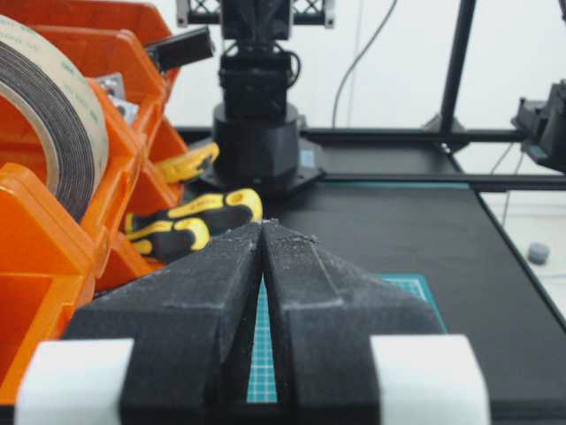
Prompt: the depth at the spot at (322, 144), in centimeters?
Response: 90.1

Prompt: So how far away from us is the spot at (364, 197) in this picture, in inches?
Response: 29.5

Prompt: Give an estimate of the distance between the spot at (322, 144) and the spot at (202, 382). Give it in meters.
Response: 0.861

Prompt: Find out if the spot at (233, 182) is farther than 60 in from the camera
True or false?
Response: false

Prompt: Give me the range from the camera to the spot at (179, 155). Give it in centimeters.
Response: 63.3

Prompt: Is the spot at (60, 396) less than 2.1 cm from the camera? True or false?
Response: false

